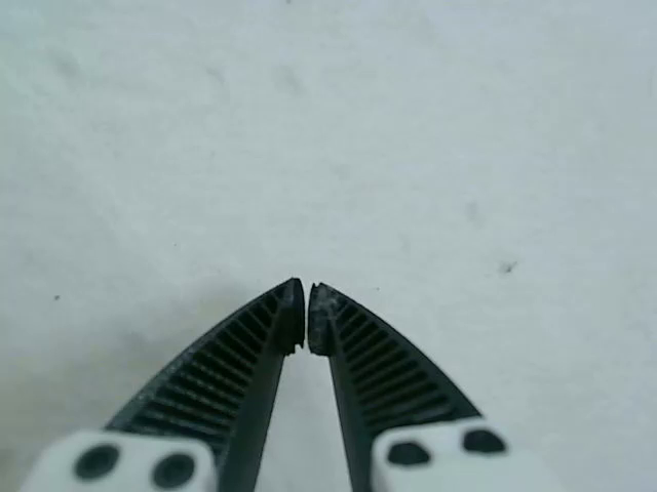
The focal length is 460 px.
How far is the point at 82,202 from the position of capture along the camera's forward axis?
0.154 metres

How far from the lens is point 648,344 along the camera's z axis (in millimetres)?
198

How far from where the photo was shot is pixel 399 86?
0.178 m

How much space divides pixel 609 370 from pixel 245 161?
0.553 ft

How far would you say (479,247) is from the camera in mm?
182

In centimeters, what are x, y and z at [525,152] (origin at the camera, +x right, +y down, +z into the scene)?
(8.3, -3.5, 19.1)

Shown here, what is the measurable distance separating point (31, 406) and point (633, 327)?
22.9 centimetres

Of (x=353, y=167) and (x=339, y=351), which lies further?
(x=353, y=167)

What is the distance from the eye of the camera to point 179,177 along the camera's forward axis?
0.524 ft

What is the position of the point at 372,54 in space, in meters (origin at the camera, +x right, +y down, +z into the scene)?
(0.019, -0.070, 0.176)

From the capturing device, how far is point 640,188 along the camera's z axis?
20.6 cm

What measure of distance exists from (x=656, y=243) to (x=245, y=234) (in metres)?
0.179

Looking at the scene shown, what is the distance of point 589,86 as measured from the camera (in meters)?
0.201

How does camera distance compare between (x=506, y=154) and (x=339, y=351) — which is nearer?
(x=339, y=351)

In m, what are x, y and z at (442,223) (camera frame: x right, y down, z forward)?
(0.046, -0.006, 0.179)

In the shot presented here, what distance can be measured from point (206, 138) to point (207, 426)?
10.4 cm

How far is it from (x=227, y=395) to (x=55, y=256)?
0.091 metres

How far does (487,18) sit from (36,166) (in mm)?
177

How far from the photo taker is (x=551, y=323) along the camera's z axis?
0.189 metres

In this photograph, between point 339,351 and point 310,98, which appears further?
point 310,98

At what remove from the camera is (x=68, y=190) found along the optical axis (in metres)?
0.154
